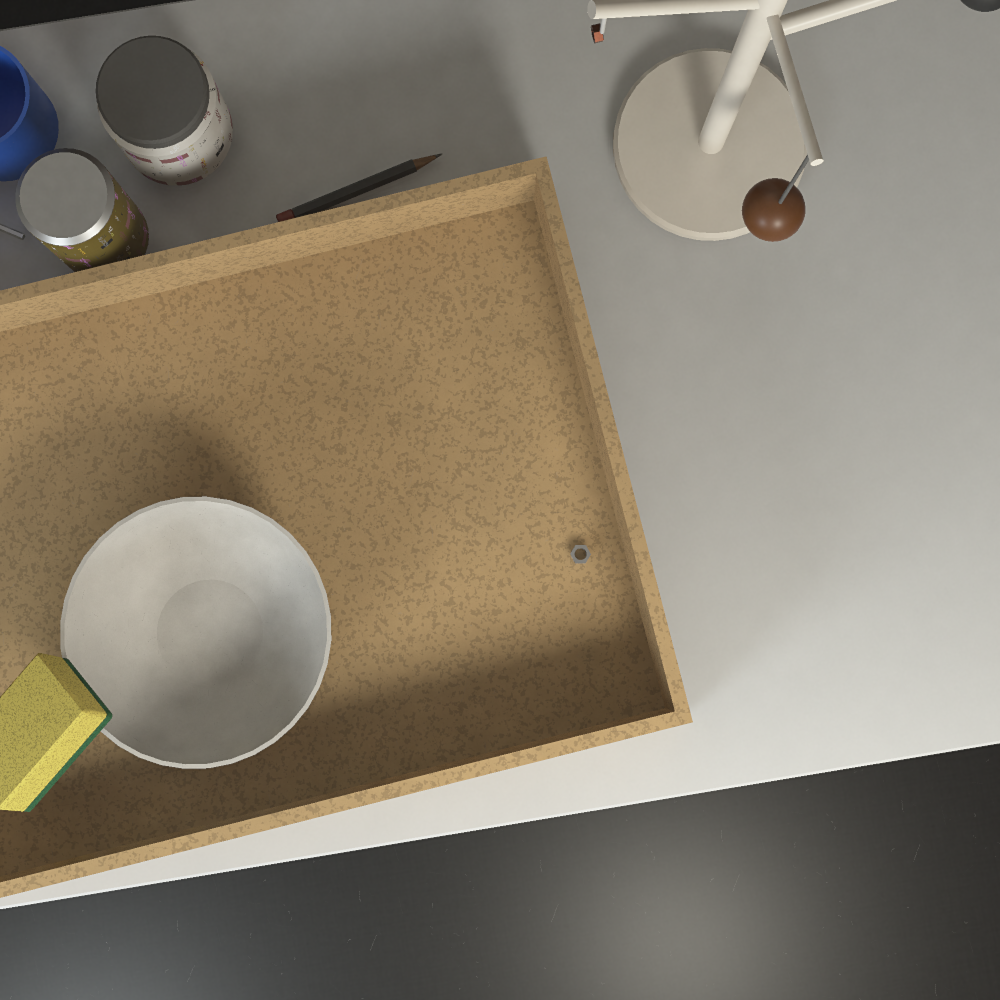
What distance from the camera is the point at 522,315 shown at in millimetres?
1268

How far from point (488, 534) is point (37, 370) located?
34.8 cm

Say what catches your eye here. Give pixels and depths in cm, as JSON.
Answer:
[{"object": "can", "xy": [79, 210], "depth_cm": 115.4}, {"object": "jar", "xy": [164, 110], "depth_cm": 118.0}]

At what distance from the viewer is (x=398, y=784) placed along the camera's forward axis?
1168 millimetres

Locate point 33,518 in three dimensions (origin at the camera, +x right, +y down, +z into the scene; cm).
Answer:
(-33.6, 1.3, 125.5)

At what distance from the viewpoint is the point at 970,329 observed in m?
1.270

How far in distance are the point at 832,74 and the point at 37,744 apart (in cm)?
73.8

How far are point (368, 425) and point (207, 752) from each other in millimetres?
258

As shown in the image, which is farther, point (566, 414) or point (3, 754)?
point (566, 414)

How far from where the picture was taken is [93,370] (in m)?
1.265

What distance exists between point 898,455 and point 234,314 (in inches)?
19.37

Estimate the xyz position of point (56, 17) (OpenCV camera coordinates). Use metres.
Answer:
(-0.396, -0.430, 1.557)

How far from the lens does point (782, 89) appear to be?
127.1 centimetres

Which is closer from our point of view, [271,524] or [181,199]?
[271,524]

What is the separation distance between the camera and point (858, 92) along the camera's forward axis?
1.286m

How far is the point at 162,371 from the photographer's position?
126.5cm

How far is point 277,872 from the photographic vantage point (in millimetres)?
1830
